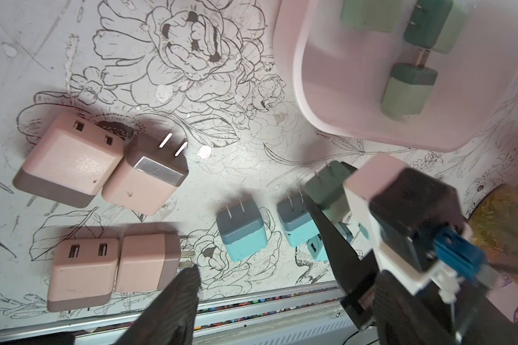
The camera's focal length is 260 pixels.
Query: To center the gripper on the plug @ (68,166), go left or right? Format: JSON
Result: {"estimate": "left"}
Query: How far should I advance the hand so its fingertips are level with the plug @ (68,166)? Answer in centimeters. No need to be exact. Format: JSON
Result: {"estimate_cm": 7}
